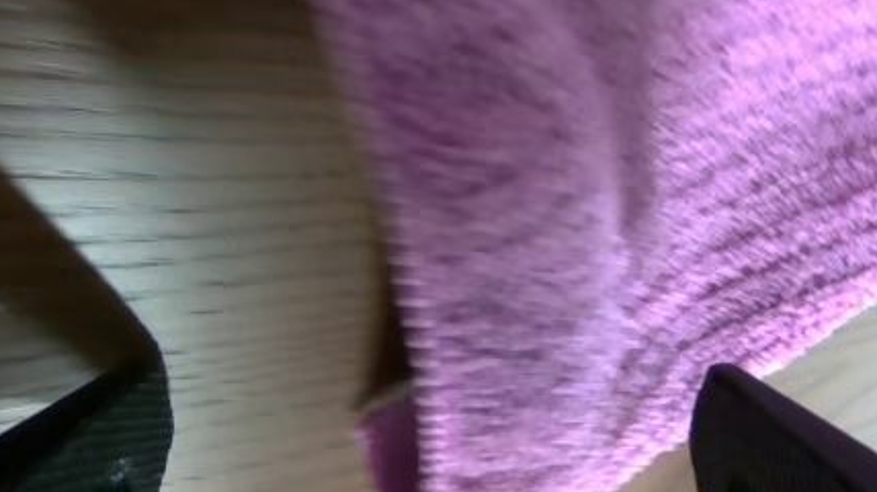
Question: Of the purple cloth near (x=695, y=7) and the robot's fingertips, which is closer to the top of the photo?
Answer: the purple cloth near (x=695, y=7)

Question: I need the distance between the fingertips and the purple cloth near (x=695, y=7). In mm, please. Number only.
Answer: 73

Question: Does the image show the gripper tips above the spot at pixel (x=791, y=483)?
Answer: yes

